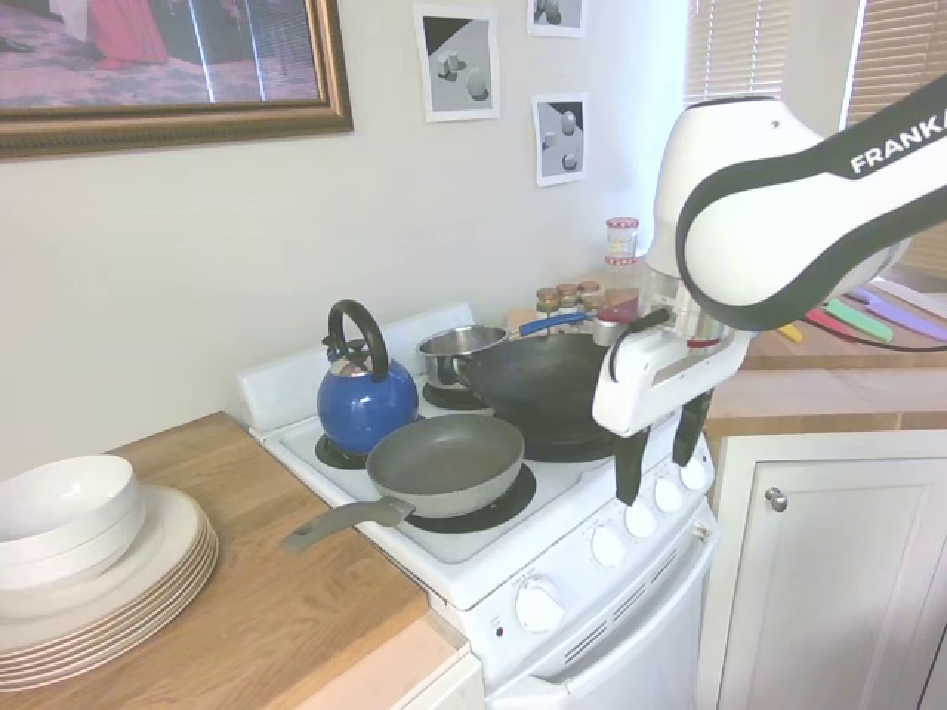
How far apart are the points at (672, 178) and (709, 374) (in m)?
0.194
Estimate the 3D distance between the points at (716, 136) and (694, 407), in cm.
26.9
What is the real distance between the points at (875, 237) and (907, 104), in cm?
6.3
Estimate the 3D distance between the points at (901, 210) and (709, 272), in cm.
9.7
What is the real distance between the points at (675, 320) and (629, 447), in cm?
12.7
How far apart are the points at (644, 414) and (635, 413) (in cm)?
1.5
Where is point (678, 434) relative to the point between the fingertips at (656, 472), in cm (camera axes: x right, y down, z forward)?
2.8, -3.7, 1.6
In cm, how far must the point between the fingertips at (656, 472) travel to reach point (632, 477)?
5.5
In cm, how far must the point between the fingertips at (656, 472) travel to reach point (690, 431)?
5.5
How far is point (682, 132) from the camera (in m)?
0.434
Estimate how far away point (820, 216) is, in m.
0.306
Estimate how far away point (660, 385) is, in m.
0.489
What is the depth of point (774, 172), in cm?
32.0
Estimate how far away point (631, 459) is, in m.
0.535
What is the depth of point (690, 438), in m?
0.592
